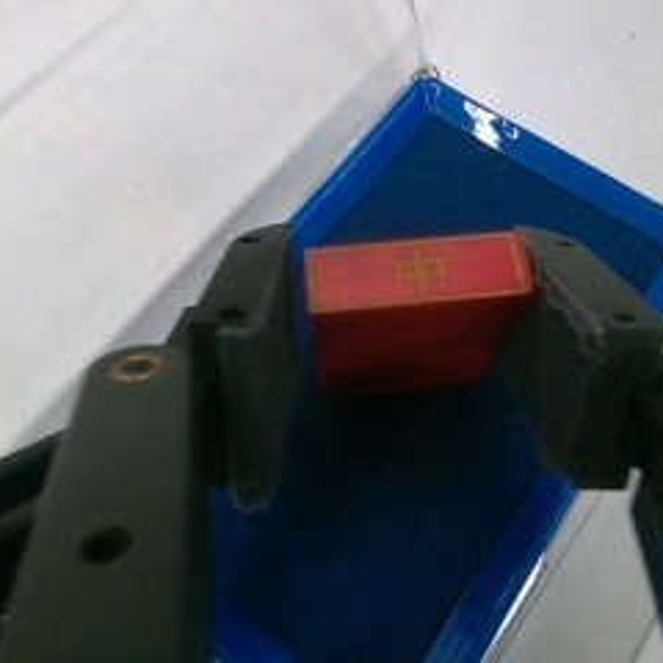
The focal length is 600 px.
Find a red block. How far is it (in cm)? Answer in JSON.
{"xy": [418, 302], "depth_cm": 7.9}
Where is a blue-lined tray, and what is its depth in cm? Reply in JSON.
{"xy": [377, 570], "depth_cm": 11.0}
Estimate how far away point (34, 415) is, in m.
0.14
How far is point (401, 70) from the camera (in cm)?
17.6
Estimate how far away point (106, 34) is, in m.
0.18
